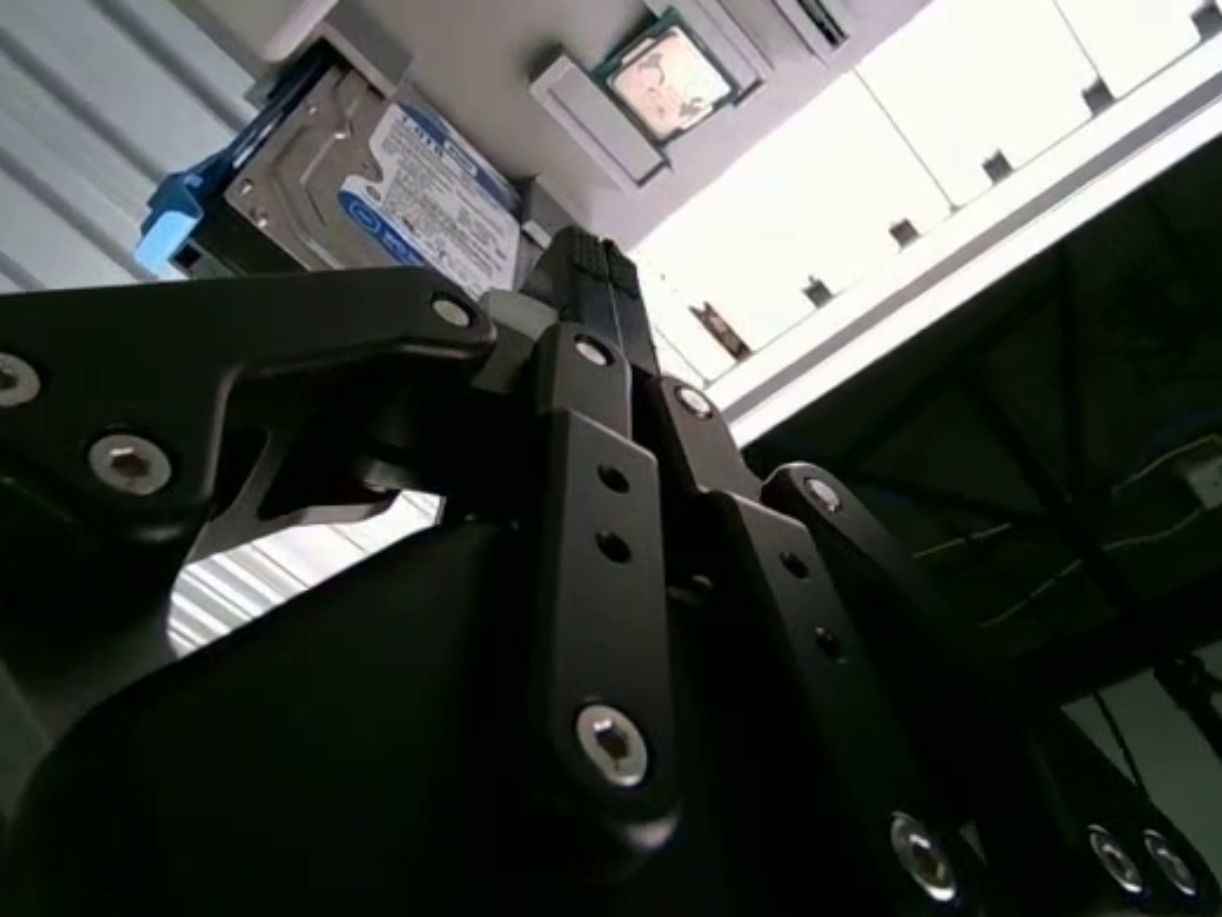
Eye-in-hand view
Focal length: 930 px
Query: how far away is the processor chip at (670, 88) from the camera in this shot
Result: 318 mm
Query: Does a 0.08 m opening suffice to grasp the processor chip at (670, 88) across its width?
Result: yes
